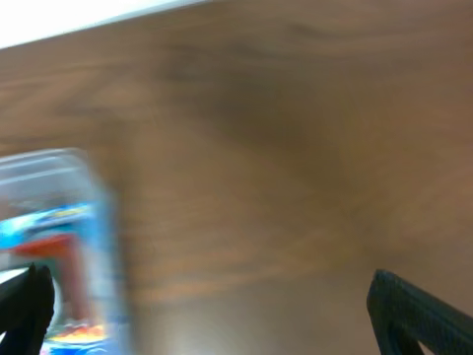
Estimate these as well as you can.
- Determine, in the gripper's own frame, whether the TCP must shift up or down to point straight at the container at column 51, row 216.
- down
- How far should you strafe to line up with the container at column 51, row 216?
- left: 16.4 cm
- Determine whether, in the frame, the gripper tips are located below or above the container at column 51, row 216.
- below
